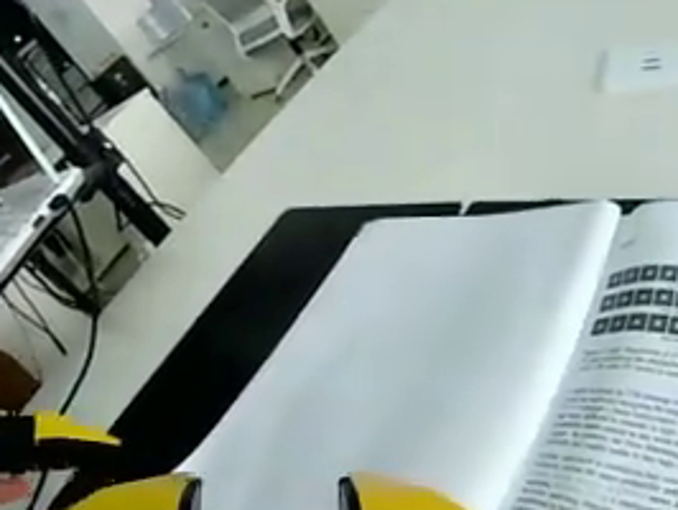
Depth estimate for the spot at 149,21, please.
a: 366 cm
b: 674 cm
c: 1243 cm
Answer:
a
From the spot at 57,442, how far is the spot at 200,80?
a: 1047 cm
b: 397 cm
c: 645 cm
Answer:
b
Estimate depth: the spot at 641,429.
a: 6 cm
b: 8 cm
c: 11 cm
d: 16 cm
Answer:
d
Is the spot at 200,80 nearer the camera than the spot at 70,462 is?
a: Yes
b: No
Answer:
b
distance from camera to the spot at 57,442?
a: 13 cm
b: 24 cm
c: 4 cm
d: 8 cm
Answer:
b
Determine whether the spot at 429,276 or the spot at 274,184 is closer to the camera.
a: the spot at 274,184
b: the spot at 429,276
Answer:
b
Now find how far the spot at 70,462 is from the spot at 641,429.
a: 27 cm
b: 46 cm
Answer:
a
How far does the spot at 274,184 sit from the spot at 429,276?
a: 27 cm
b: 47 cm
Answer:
a
